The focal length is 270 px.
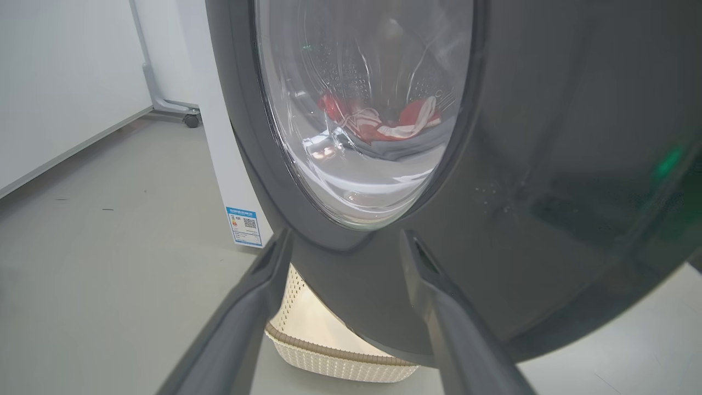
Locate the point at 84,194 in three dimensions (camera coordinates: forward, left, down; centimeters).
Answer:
(75.2, 75.8, -0.4)

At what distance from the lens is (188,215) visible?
2.342 ft

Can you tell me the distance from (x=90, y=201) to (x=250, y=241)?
52.1 cm

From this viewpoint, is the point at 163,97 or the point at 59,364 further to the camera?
the point at 163,97

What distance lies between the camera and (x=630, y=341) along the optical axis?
0.533 meters

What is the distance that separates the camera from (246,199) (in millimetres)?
530

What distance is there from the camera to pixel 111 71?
2.721 feet

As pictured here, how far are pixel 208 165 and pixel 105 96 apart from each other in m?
0.392

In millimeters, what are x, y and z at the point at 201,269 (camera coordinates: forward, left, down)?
(588, 321, 160)

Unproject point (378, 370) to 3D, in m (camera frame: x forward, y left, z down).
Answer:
(0.352, -0.038, 0.227)

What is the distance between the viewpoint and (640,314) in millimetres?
589

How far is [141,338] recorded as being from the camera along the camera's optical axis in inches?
18.28

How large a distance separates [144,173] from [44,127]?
0.277 meters

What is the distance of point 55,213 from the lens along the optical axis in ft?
2.245

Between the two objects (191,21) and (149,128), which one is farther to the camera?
(149,128)

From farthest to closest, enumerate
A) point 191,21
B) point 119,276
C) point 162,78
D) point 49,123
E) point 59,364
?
point 162,78 > point 49,123 > point 119,276 > point 59,364 > point 191,21

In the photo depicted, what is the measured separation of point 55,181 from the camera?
78.6 centimetres

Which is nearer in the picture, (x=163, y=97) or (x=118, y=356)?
(x=118, y=356)

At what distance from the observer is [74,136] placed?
80.1 cm

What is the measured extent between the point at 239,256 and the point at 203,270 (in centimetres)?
7.7

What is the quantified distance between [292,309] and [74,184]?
2.633ft

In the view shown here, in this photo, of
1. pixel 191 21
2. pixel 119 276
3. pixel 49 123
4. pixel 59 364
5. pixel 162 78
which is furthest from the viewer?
pixel 162 78

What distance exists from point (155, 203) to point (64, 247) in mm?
210
